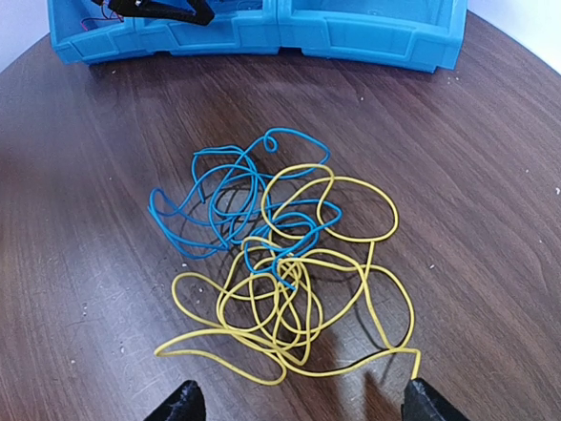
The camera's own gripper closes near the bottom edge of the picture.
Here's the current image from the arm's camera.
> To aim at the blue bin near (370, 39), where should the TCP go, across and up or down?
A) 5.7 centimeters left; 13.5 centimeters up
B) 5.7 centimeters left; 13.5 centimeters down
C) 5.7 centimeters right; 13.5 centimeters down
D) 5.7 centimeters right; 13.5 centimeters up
D)
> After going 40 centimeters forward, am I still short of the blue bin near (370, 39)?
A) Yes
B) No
B)
